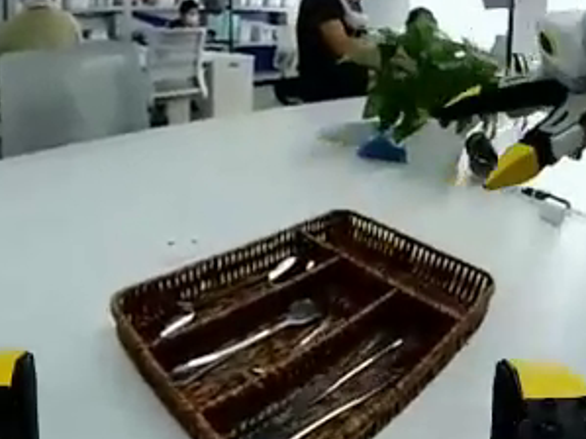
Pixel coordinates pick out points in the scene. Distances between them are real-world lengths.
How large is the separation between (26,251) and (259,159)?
0.538 m

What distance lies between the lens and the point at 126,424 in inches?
12.09

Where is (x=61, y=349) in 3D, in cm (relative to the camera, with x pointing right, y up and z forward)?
(-23.6, -14.4, 37.0)

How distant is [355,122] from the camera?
1245 mm

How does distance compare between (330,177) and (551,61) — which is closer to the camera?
(551,61)

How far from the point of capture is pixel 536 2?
403.2 centimetres

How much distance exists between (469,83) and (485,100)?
42.6 centimetres

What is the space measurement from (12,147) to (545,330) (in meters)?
1.287

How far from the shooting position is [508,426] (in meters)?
0.082

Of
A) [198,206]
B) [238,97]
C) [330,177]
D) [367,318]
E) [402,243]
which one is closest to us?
[367,318]

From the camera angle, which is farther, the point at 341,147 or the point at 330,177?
the point at 341,147

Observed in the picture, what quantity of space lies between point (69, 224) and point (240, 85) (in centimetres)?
266.2

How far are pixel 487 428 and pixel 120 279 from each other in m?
0.445

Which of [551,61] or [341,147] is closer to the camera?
[551,61]

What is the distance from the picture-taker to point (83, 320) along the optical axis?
1.363 feet

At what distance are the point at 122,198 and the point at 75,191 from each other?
0.110 m

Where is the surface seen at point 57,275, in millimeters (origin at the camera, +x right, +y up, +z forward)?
(-305, -82, 478)

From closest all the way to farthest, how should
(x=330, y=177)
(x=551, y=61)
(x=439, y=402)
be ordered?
(x=551, y=61)
(x=439, y=402)
(x=330, y=177)

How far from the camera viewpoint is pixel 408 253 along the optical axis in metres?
0.527

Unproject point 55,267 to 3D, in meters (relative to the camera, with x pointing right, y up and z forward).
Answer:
(-0.317, -0.074, 0.492)

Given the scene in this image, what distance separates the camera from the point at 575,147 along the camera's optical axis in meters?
0.289

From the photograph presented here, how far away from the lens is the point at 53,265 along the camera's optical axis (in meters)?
0.494

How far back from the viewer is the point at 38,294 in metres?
0.436
